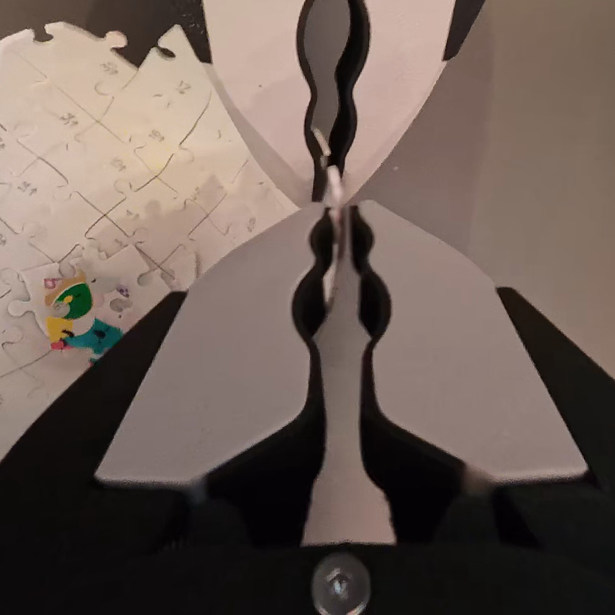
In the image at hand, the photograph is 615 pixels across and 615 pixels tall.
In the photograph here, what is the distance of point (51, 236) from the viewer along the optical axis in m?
0.179

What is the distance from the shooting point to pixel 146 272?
192mm

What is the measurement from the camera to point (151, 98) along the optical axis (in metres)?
0.174

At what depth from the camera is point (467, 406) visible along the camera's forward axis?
7.4 centimetres

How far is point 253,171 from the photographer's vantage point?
189 mm

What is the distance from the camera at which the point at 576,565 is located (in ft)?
0.177

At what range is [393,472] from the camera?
0.075 meters
